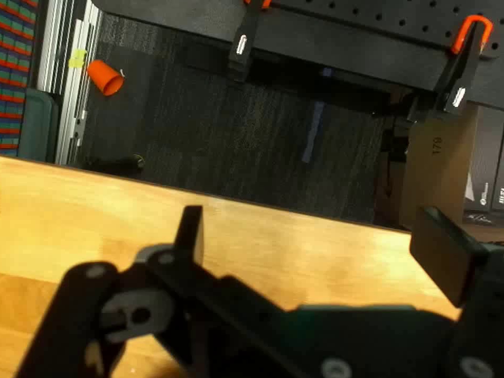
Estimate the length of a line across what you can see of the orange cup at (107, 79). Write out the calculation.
Physical span ≈ 11.7 cm
Opposite edges: (90, 62), (118, 90)
Span in pixels = √((118 − 90)² + (90 − 62)²) = 40 px
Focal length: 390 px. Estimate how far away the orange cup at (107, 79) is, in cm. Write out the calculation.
Depth = focal length × physical span ÷ span in pixels = 390 × 11.7 ÷ 40 = 114.1 cm
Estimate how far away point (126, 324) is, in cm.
11.3
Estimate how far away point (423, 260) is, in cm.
15.3
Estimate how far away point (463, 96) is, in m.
0.448
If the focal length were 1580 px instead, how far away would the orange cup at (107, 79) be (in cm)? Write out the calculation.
Depth = focal length × physical span ÷ span in pixels = 1580 × 11.7 ÷ 40 = 462.1 cm
